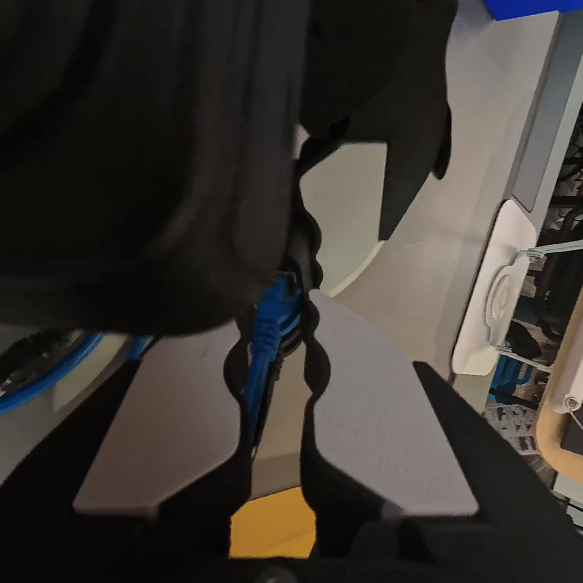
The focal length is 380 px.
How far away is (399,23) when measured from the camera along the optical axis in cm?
8.6

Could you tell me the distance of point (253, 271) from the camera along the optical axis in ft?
0.147

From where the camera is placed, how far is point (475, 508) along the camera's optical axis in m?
0.061

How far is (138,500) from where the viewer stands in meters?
0.060

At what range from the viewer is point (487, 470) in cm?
6.7

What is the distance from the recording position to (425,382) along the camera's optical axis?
0.088 metres

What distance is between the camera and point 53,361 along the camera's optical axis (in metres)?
0.170

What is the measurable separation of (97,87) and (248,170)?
0.050 feet

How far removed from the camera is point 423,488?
2.50 inches

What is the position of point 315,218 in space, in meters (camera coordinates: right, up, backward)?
(0.008, 0.024, -0.137)

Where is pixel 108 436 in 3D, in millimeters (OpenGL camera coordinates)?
(-35, -28, -71)

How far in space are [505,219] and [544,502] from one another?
504 millimetres

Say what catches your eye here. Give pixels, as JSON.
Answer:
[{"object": "blue cord", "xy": [261, 355]}]
